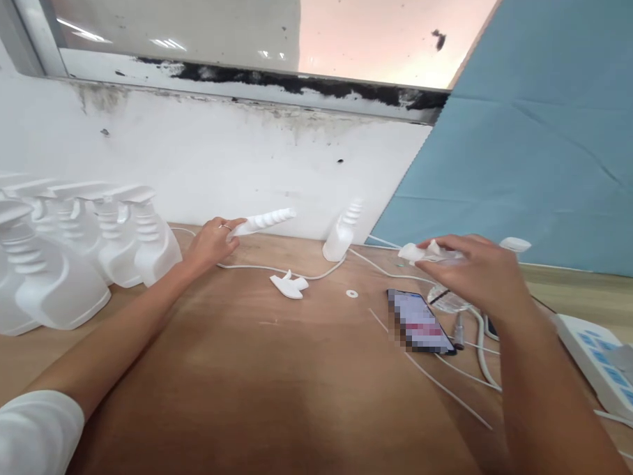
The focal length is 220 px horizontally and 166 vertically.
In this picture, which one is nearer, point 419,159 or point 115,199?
point 115,199

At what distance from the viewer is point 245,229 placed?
0.430 m

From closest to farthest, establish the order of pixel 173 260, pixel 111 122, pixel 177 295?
pixel 177 295 → pixel 173 260 → pixel 111 122

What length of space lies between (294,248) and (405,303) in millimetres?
304

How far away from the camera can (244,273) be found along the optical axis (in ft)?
1.570

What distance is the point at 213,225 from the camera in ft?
1.235

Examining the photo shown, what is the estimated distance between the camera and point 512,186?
1.973ft

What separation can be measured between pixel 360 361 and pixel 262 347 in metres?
0.155

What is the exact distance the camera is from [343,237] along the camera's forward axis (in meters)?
0.552

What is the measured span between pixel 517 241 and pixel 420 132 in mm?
340

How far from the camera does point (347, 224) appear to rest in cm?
54.5

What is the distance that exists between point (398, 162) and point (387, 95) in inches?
7.07

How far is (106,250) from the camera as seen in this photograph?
31.8 centimetres

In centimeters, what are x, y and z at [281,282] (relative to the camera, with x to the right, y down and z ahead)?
(-7.7, 12.5, 46.2)

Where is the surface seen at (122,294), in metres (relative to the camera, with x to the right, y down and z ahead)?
(-0.370, 0.144, 0.362)

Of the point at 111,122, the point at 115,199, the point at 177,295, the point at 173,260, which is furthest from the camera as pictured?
the point at 111,122

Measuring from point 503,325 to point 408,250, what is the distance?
5.37 inches

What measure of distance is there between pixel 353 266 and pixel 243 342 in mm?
355

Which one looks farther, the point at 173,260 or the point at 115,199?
the point at 173,260

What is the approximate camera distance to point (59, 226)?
285 mm

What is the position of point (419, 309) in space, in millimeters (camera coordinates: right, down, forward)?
(198, 190, 488)

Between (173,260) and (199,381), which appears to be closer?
(199,381)

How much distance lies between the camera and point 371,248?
2.400ft
